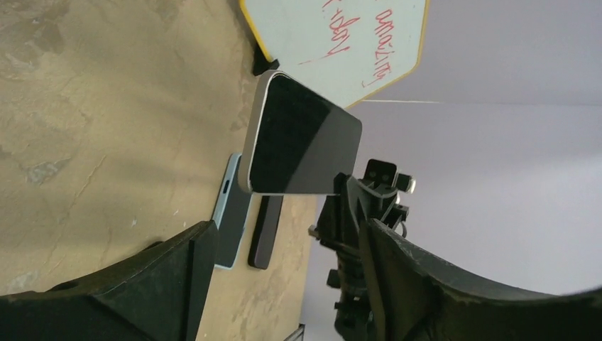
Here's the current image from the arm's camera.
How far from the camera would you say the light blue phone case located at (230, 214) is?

15.7 inches

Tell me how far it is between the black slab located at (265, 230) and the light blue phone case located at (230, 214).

5.3 inches

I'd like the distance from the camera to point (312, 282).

36.0 inches

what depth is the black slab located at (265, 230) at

20.6 inches

